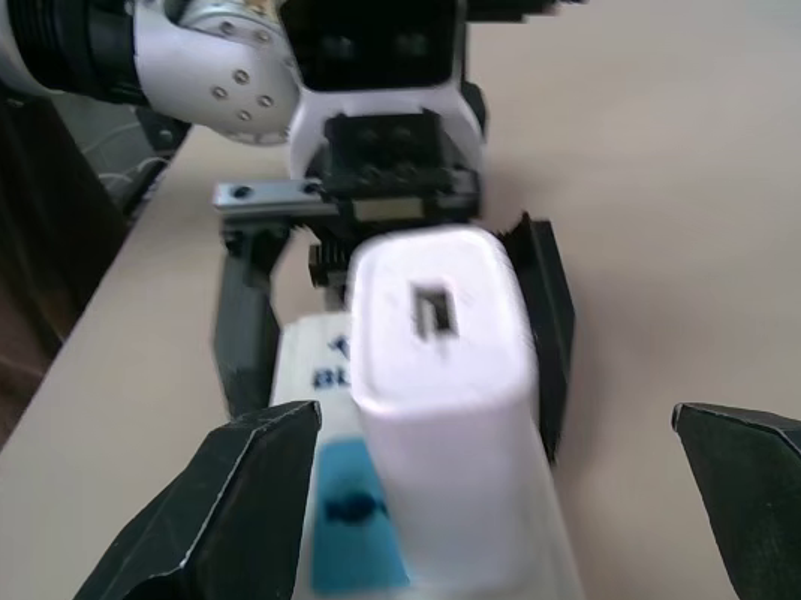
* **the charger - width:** 2.4cm
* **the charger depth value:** 8.0cm
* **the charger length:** 6.1cm
